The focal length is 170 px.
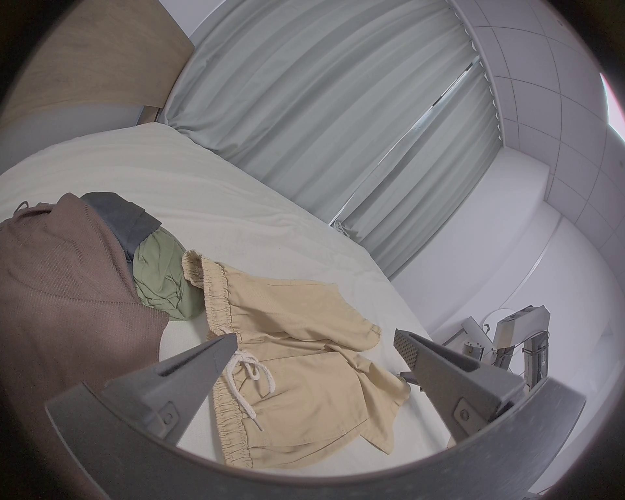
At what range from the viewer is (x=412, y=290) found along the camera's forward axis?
1981 millimetres

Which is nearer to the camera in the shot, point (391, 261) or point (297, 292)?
point (297, 292)

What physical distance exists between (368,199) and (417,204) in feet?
2.081

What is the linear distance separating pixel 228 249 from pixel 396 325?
0.733m

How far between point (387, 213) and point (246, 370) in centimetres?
163.1

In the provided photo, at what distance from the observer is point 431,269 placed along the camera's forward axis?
1876 mm

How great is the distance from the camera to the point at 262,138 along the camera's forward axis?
2.989 ft

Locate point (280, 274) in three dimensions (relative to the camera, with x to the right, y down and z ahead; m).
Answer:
(-0.081, 0.061, 0.421)

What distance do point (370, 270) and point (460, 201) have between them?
172.2cm

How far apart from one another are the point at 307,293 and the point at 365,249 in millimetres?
1425

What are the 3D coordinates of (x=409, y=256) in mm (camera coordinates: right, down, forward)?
(1229, 70, 1969)

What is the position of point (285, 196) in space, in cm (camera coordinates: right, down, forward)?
(-19.6, -39.5, 118.2)

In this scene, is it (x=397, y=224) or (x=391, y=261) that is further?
(x=391, y=261)

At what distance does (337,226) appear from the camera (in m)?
1.477

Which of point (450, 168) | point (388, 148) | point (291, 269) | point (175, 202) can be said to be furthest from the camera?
point (450, 168)

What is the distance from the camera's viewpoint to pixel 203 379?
5.4cm

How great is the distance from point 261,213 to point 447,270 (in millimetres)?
2231

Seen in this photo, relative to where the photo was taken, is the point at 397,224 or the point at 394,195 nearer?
the point at 394,195

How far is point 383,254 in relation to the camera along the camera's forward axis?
1.805 meters

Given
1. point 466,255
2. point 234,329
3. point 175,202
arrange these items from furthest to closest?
point 466,255 → point 175,202 → point 234,329

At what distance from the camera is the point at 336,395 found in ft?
0.782

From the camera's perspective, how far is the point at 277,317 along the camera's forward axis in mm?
209

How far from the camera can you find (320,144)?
1001 millimetres
